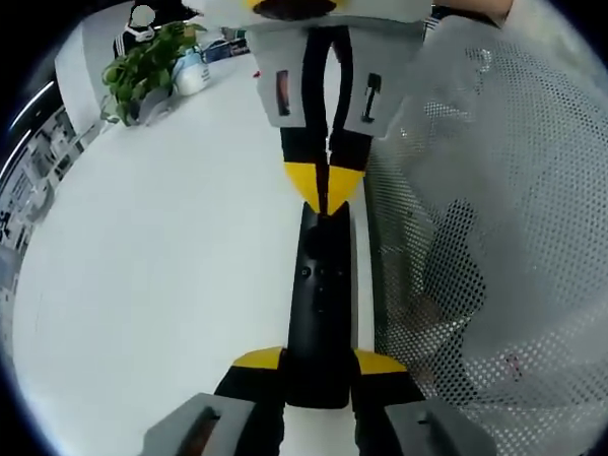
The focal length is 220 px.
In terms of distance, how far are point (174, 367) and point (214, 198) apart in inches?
6.48

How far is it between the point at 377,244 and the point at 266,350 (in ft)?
0.420

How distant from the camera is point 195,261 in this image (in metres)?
0.168

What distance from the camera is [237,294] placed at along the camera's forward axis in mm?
150

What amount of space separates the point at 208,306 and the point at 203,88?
682 mm

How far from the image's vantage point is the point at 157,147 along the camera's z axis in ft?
1.014

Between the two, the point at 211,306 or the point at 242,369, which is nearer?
the point at 242,369

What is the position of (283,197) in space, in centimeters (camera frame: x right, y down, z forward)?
(-2.0, -2.9, 20.3)

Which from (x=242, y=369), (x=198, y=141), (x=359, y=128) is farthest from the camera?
(x=198, y=141)

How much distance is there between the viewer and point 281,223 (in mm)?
185

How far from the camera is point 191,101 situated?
1.498ft

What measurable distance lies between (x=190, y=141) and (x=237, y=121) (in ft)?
0.279

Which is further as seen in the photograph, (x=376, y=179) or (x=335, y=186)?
(x=376, y=179)

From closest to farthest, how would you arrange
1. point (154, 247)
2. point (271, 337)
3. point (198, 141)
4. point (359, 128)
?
1. point (359, 128)
2. point (271, 337)
3. point (154, 247)
4. point (198, 141)

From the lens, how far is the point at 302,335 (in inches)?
4.55

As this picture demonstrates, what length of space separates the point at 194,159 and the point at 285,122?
0.211 metres

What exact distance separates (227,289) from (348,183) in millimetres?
116

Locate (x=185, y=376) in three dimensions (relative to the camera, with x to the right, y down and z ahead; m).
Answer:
(-0.091, 0.106, 0.112)

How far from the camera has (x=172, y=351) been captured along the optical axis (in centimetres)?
12.2

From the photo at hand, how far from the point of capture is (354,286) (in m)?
0.144

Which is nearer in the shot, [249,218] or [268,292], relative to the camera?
[268,292]

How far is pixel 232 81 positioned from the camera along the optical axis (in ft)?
1.691

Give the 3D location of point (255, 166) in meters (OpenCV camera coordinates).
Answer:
(-0.057, -0.072, 0.236)
